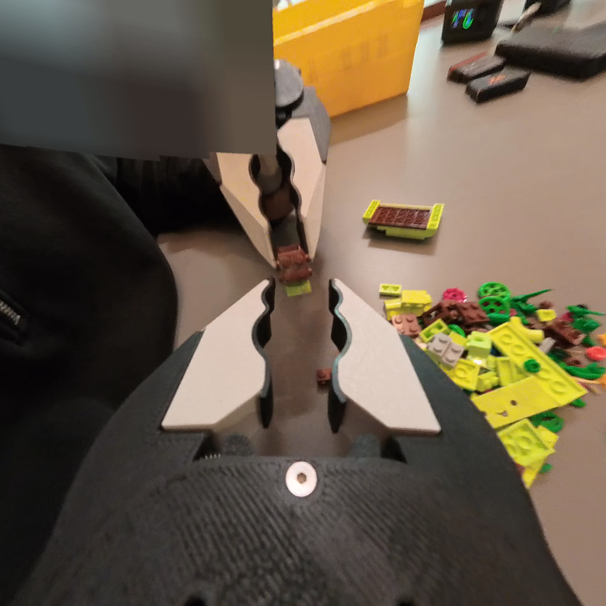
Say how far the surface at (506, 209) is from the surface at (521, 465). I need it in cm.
20.1
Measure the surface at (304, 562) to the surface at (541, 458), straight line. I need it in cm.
14.3
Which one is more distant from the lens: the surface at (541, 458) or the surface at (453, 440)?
surface at (541, 458)
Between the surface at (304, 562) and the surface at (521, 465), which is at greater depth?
surface at (521, 465)
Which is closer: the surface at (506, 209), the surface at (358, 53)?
surface at (506, 209)
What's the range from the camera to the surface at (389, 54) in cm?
33.2
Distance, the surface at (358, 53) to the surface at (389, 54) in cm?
4.2
